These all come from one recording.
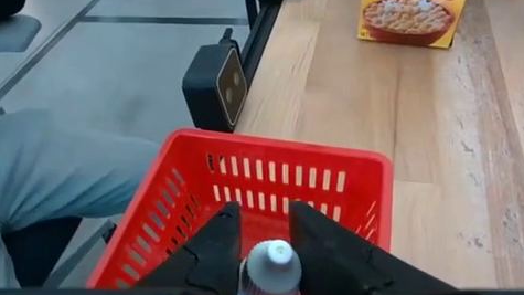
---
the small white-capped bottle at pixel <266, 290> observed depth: 86mm
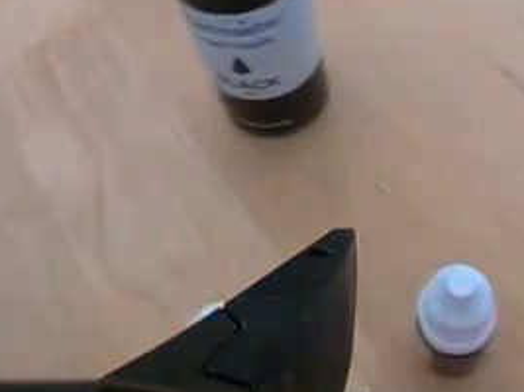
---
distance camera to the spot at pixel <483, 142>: 188mm
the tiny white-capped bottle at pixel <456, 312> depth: 149mm
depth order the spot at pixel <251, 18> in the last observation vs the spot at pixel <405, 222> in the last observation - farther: the spot at pixel <405, 222> in the last observation
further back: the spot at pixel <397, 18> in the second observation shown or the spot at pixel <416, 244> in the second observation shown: the spot at pixel <397, 18> in the second observation shown
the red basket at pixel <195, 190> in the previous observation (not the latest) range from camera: 205mm
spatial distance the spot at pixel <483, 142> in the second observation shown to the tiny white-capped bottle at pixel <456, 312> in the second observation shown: 63mm
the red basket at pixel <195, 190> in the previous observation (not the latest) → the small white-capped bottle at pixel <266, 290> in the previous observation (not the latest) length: 126mm
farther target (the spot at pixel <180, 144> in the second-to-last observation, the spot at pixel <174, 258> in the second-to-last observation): the spot at pixel <180, 144> in the second-to-last observation
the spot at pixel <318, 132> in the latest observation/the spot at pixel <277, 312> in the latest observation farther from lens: the spot at pixel <318, 132> in the latest observation
